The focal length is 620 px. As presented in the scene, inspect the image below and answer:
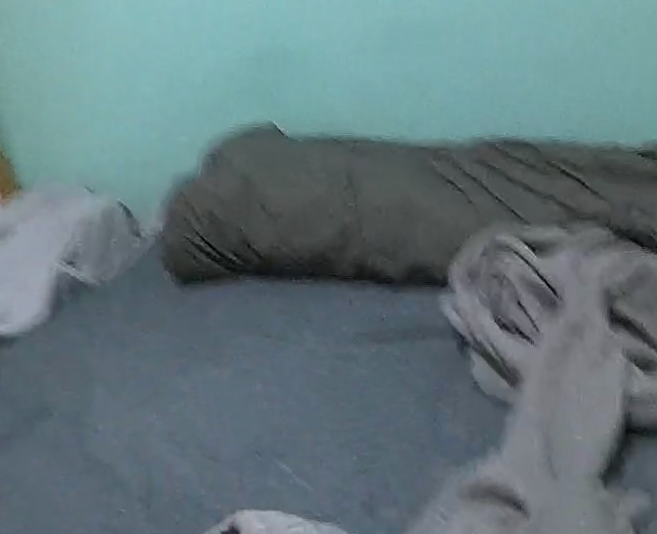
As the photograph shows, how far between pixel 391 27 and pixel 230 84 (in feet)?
1.340

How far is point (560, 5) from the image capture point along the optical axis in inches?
38.74

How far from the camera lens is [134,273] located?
1.326 m

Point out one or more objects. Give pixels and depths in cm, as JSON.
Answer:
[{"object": "bed", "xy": [11, 509], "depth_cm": 63.8}]

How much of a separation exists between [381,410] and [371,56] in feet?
2.492

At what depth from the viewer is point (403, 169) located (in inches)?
41.63

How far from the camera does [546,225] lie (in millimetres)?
862

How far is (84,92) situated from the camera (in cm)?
157.7

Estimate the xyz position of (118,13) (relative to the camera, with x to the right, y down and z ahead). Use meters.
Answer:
(-0.502, -0.666, 1.423)

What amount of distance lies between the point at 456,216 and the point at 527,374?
1.250ft

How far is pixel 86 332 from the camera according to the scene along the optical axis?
3.567 feet

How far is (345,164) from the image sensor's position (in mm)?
1104

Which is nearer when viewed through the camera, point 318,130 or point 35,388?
point 35,388

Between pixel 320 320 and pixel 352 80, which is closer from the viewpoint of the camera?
pixel 320 320

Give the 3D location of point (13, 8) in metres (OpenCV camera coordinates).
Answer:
(-0.891, -0.822, 1.573)

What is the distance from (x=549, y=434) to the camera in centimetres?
55.2

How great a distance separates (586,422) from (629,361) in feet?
0.384

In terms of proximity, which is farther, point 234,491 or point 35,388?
point 35,388
